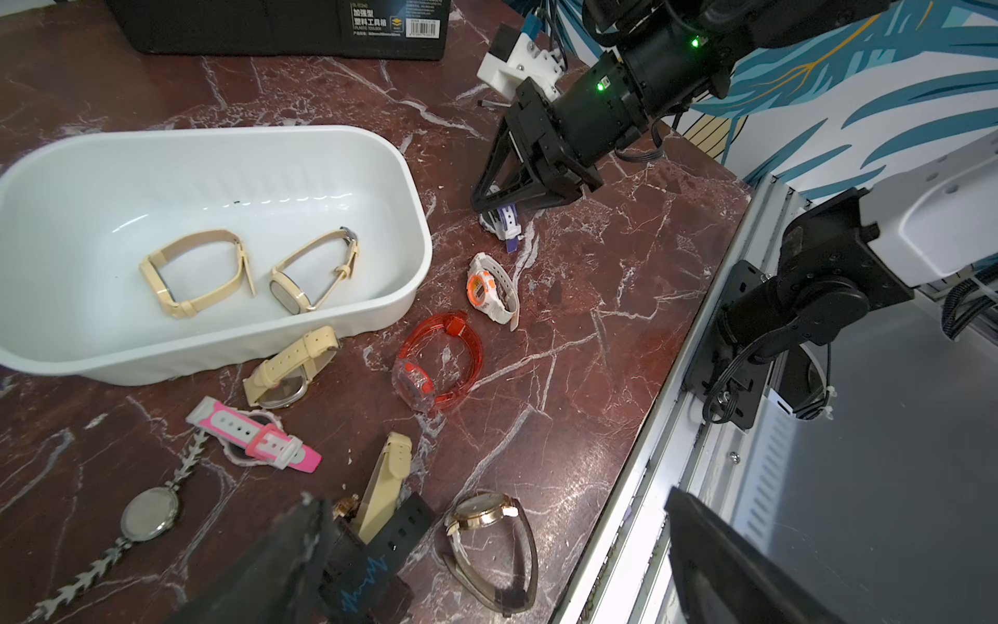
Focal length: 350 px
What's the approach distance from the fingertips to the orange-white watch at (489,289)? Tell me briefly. Looks like 21.6cm.
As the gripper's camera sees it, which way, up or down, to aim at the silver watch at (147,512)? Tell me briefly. Direction: down.
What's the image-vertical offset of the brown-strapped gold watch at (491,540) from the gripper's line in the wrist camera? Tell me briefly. 16.2cm down in the tool frame.
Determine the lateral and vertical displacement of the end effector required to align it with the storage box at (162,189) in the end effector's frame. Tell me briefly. Shift 26.9cm left and 4.3cm up.
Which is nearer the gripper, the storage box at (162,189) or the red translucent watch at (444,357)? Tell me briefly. The red translucent watch is closer.
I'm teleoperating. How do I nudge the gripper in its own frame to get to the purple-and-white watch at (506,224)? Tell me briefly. Travel 0.8cm right, 0.1cm up and 28.7cm forward.
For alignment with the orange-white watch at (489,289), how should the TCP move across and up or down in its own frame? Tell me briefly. Move the gripper 0.7cm left and 3.4cm down.
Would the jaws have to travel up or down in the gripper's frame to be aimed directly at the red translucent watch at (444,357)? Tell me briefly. Shift down.
